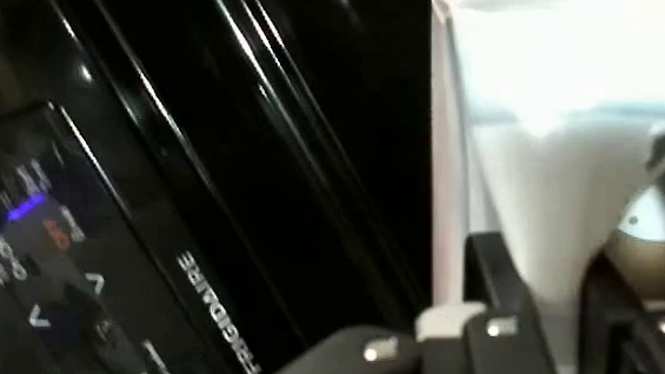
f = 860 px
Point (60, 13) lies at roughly 38.3 cm from the camera.
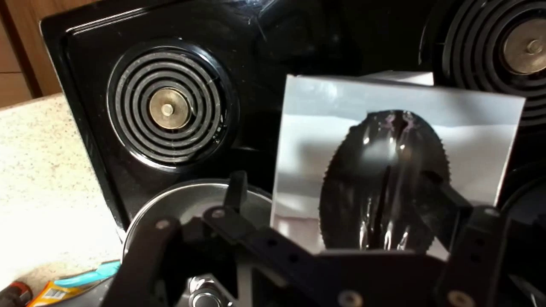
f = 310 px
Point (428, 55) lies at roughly 38.6 cm from the camera.
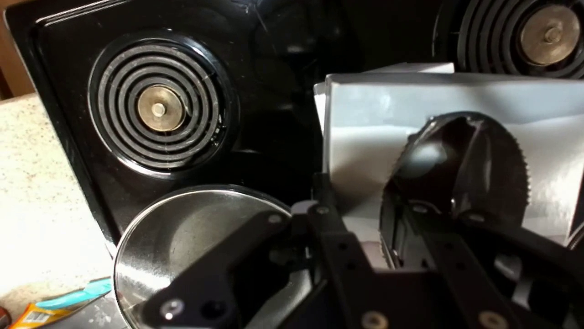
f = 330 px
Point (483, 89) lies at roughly 13.7 cm from the camera.
